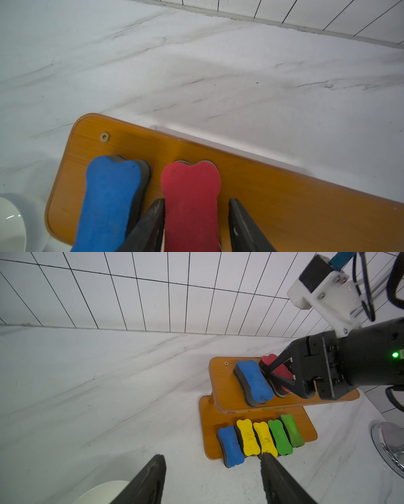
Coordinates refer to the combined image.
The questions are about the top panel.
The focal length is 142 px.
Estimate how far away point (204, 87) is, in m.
0.272
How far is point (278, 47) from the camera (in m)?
0.275
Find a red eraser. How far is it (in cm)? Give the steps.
Position in the image: (191, 185)
Edges: (165, 206), (217, 206)
Size in the image = 217 - 165 = 52 px
Physical size ≈ 3.0 cm
Distance = focal length × physical size / size in the image = 142 × 3.0 / 52 = 8.2 cm
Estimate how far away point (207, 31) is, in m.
0.289
